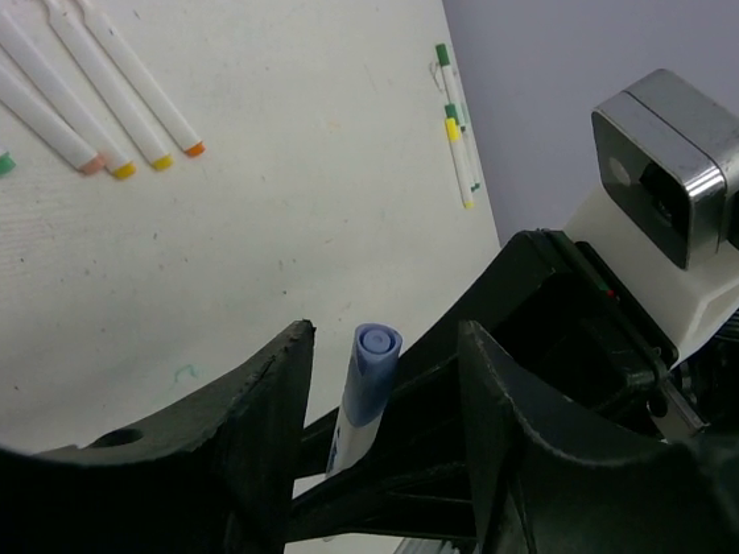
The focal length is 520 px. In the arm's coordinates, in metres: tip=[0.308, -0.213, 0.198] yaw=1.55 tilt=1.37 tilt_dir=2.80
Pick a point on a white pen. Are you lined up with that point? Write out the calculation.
White pen: pixel (71, 32)
Spot straight below the gripper: (62, 366)
Gap right in the picture ~ -0.037 m
Gap up in the picture ~ 0.169 m
Picture right, in the arm's axes = (cos(yaw), sin(yaw)) = (cos(1.55), sin(1.55)) = (0.021, 1.000)
Picture up, in the arm's axes = (-sin(yaw), cos(yaw)) = (-1.000, 0.021)
Move = gap right * picture right + gap up * picture up = -0.037 * (0.021, 1.000) + 0.169 * (-1.000, 0.021) = (-0.170, -0.033) m
New position = tip + move = (0.308, -0.213) + (-0.170, -0.033) = (0.138, -0.246) m
Distance to move = sqrt((-0.170)**2 + (-0.033)**2) = 0.173 m
Lined up (within 0.02 m)? 0.173 >= 0.02, so no
